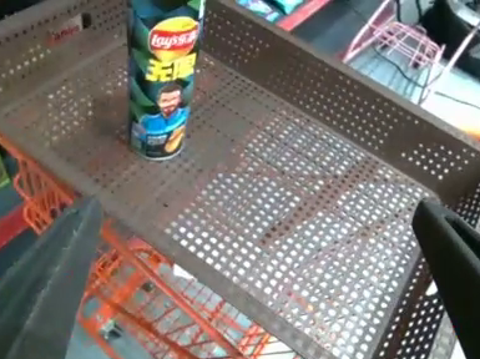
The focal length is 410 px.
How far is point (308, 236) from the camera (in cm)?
46.0
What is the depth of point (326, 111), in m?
0.54
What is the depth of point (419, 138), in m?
0.50
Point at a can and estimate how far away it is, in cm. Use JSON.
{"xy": [165, 19], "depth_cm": 32.1}
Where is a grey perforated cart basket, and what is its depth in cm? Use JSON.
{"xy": [276, 210], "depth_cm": 46.9}
